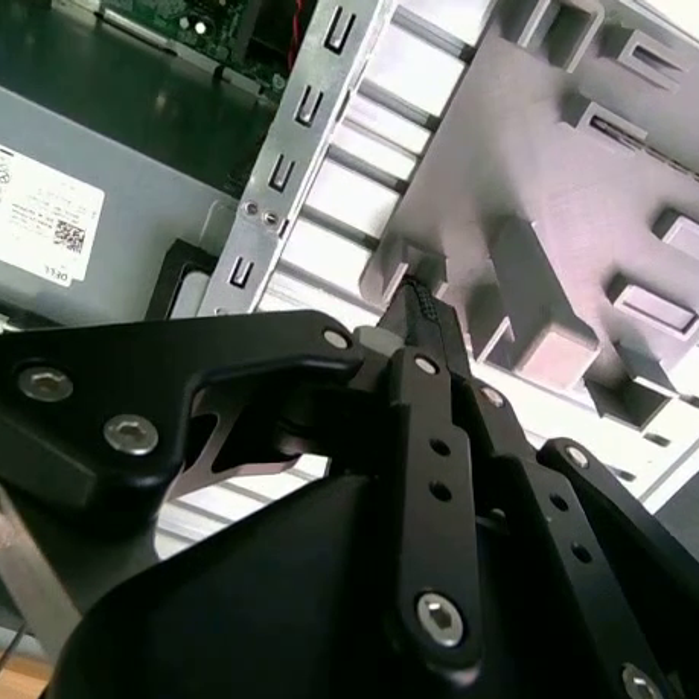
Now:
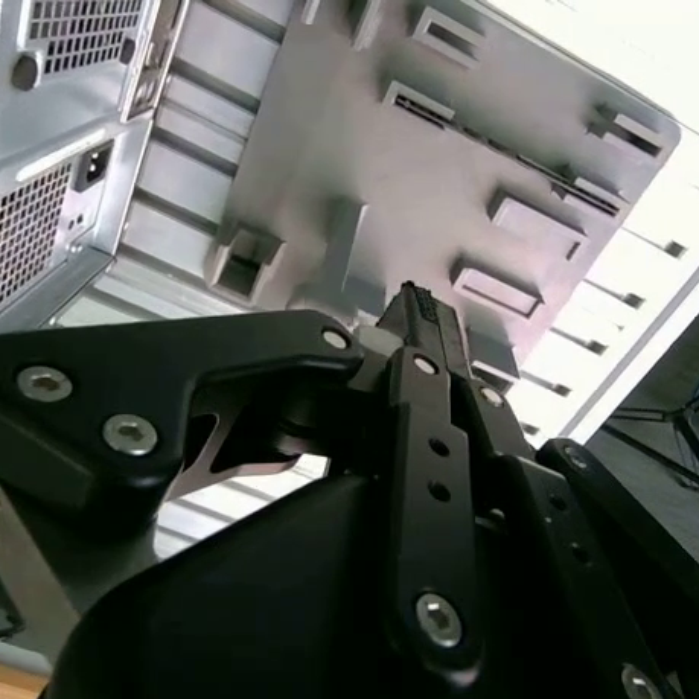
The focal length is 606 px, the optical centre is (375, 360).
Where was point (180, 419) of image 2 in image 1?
on the gripper
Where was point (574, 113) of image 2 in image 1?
out of view
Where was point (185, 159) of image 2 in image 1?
[354, 176]
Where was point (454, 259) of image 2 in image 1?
[615, 276]
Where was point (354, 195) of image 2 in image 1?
[522, 213]
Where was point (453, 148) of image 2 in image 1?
[627, 167]
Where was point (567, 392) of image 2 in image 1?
out of view
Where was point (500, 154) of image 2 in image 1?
[680, 174]
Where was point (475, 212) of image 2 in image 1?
[643, 230]
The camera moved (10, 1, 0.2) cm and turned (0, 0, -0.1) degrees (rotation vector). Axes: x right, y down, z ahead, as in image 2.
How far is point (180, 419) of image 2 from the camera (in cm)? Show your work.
Match in image 1: it moves with the camera, so can't triangulate
Estimated depth ≈ 8.2 cm
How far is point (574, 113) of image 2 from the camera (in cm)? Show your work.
Match in image 1: out of view, so can't triangulate
Estimated depth ≈ 32.5 cm
